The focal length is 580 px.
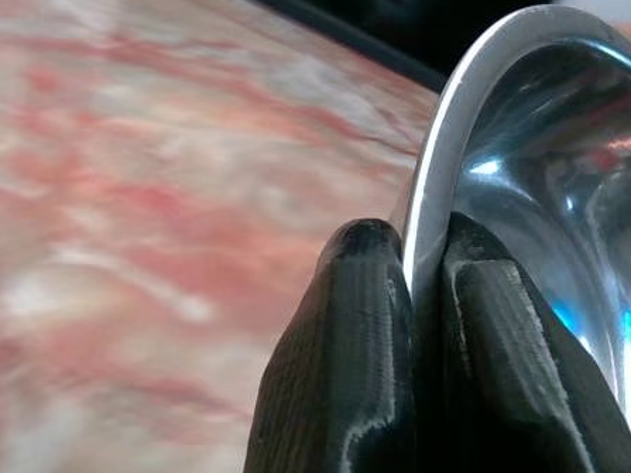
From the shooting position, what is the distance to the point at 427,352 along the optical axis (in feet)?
0.249

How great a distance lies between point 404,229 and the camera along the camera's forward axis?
0.081m

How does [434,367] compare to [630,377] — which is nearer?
[434,367]

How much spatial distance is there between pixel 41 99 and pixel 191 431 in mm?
248

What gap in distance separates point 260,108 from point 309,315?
0.466 meters

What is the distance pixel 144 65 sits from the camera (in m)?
0.475

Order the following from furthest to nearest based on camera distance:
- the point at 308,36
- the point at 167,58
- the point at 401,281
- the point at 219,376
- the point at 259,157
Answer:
the point at 308,36
the point at 167,58
the point at 259,157
the point at 219,376
the point at 401,281

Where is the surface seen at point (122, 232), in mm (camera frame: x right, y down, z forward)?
(-97, -2, 300)

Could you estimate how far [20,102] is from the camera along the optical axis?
35.5 centimetres

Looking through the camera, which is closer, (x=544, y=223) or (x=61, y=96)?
(x=544, y=223)

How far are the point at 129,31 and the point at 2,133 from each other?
0.234 meters

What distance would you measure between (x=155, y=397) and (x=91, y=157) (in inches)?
6.67

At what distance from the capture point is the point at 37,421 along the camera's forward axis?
202mm

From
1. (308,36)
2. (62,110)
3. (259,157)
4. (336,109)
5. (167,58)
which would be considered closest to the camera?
(62,110)

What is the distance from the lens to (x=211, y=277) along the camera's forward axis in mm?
300

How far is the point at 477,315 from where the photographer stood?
6.6 centimetres

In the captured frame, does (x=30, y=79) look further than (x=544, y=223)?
Yes

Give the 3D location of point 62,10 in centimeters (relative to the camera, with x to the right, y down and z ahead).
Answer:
(-21.3, -19.1, 48.9)

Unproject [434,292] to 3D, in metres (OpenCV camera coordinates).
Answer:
(0.017, 0.008, 0.079)

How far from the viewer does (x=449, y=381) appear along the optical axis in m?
0.069

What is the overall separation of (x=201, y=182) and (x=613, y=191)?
260mm

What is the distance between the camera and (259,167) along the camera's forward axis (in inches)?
16.55

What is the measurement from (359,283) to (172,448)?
172mm
